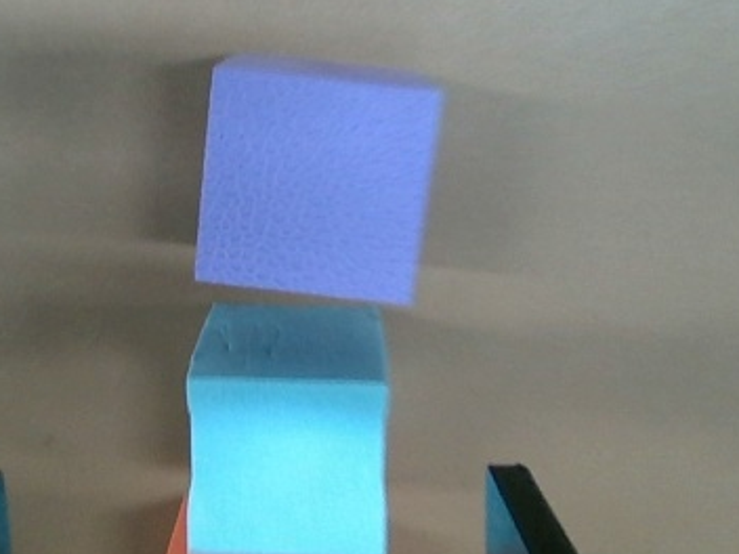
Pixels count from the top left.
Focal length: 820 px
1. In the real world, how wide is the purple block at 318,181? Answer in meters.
I'd put it at 0.061 m.
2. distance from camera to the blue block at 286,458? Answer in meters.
It's 0.222 m away.
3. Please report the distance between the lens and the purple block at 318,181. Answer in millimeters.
The purple block at 318,181 sits about 221 mm away.
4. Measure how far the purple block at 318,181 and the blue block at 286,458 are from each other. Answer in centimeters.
Straight line: 7.6 cm.
